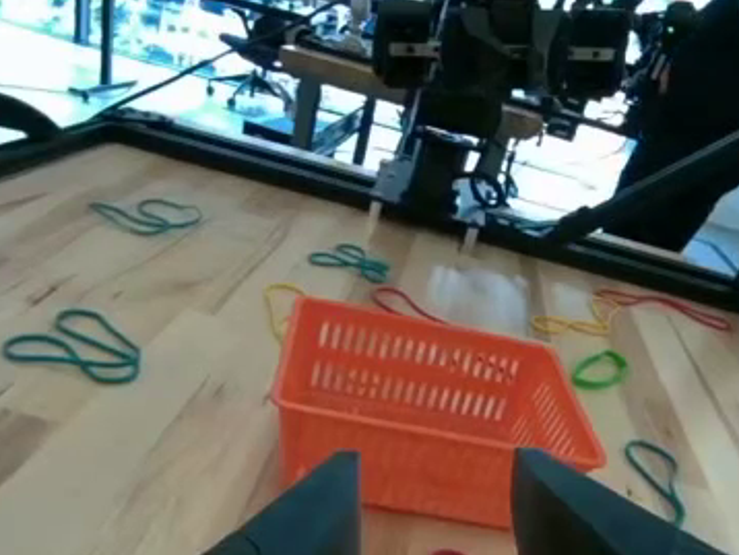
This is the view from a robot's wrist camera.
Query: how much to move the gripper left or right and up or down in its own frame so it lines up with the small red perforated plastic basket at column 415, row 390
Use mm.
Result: Right 9 millimeters, down 95 millimeters.
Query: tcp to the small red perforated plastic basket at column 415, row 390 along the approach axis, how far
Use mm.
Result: Approximately 272 millimeters.
